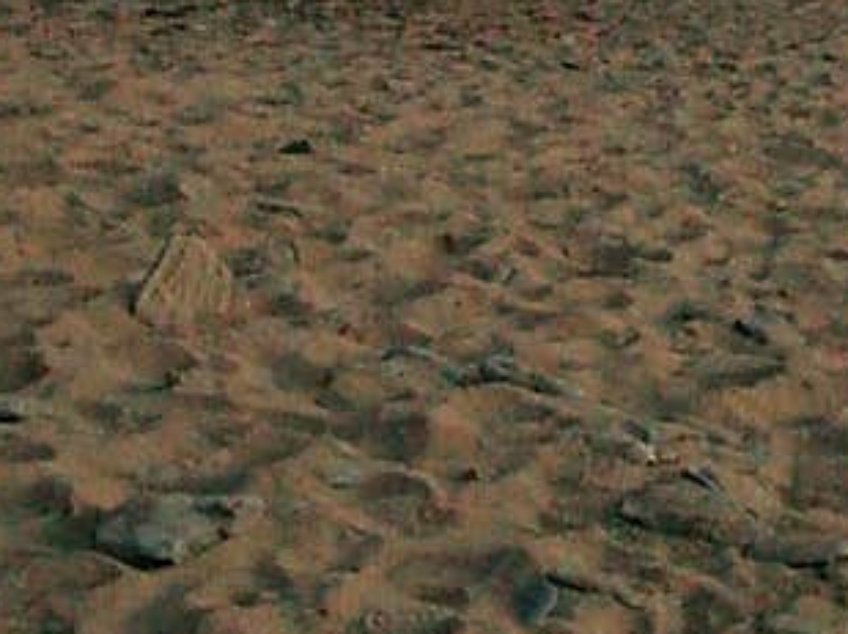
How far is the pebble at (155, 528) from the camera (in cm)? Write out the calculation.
Endpoints: (93, 542), (234, 517)
Physical size ≈ 25.0 cm
Size in the image = √((234 - 93)² + (542 - 517)²) = 143 px
Focal length ≈ 2420 px
Distance from the camera = focal length × physical size / size in the image = 2420 × 25.0 / 143 = 423.1 cm
